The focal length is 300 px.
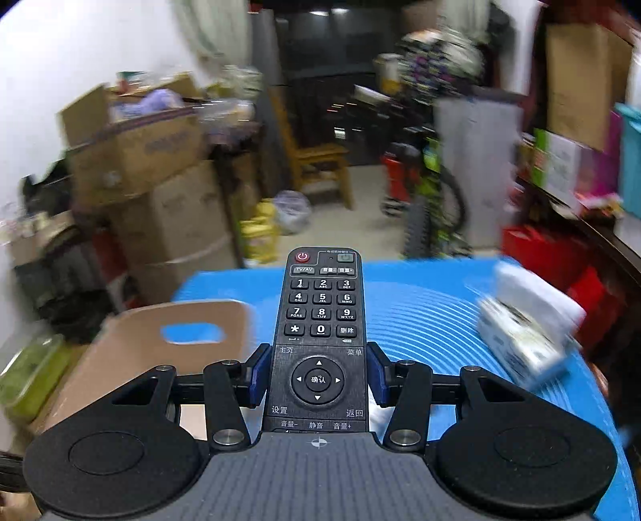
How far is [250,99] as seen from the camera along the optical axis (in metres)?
1.52

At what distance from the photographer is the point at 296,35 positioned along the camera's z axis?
7.240 feet

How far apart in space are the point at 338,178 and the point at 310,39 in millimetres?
1712

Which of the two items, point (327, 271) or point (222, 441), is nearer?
point (222, 441)

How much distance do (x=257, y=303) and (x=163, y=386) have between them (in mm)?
438

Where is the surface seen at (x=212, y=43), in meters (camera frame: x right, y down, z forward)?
(-0.683, -1.526, 1.366)

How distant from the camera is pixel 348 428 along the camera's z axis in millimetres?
97

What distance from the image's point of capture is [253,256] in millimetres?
1549

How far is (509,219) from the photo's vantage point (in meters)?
1.18

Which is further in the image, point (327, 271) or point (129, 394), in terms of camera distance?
point (327, 271)

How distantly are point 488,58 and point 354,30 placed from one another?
4.912 ft

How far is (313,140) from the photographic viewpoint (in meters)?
2.87

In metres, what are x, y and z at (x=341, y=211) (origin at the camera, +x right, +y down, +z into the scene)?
(0.163, -0.510, 2.086)

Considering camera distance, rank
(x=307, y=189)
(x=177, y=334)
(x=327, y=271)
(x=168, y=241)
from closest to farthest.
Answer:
1. (x=327, y=271)
2. (x=177, y=334)
3. (x=168, y=241)
4. (x=307, y=189)

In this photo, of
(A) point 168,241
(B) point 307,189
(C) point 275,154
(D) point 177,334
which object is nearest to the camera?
(D) point 177,334

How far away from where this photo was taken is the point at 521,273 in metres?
0.30

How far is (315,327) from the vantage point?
4.96 inches

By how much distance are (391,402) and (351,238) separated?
5.377 ft

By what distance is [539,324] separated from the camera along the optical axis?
11.11 inches

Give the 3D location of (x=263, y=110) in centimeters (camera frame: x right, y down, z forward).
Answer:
(-37.2, -115.4, 174.0)

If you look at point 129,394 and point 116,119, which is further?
point 116,119

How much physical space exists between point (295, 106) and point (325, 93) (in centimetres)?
32.9
